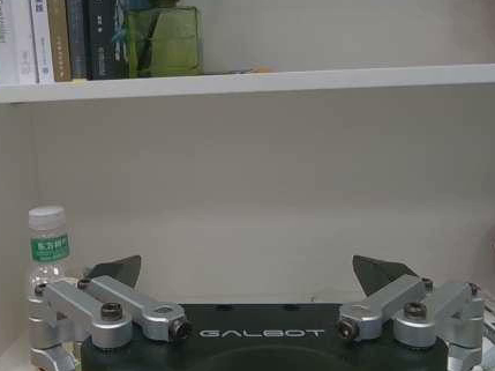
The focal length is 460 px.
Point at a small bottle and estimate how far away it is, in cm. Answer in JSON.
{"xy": [46, 222], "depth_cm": 51.2}
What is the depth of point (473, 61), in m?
0.68
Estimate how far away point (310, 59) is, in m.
0.69
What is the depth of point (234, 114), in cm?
70.3
